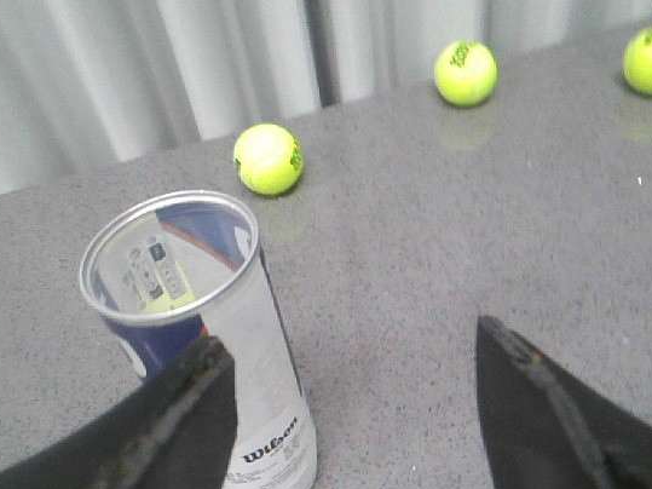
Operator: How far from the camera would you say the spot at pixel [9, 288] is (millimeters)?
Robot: around 557 millimeters
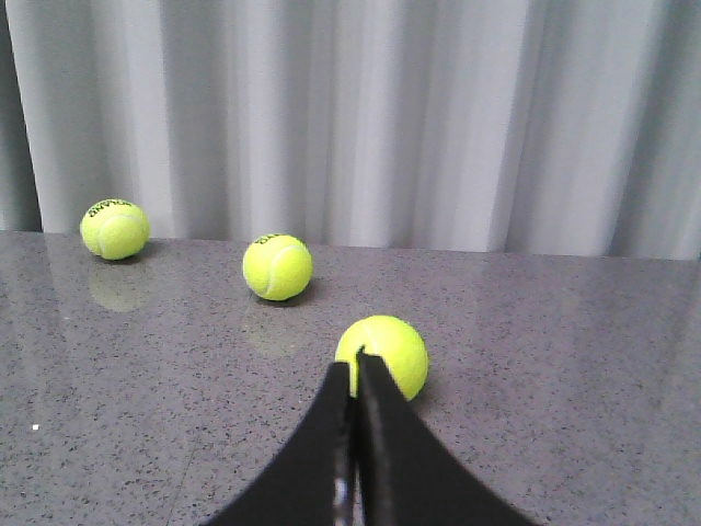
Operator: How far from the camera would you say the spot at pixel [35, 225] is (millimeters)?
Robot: around 697 millimeters
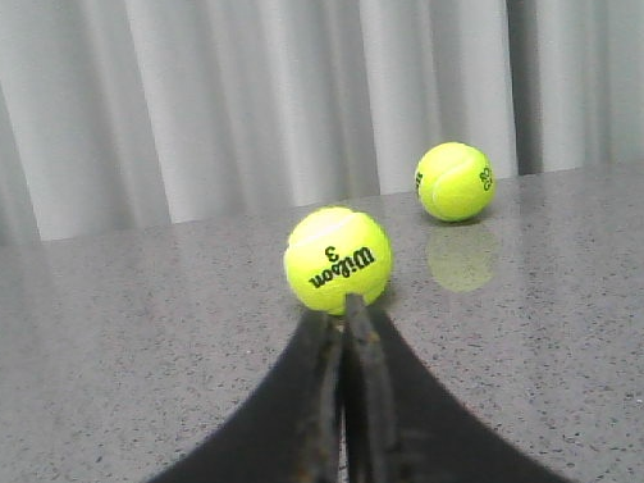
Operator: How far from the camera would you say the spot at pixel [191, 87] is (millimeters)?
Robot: around 649 millimeters
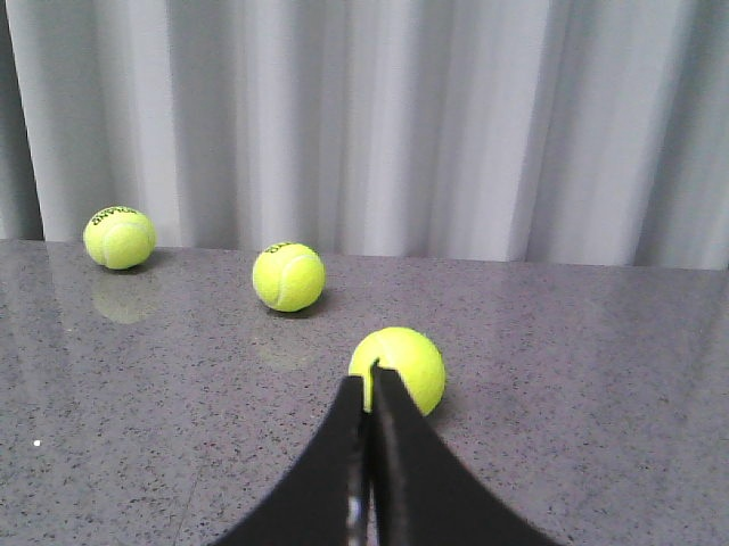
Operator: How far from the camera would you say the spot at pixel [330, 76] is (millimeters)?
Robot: around 641 millimeters
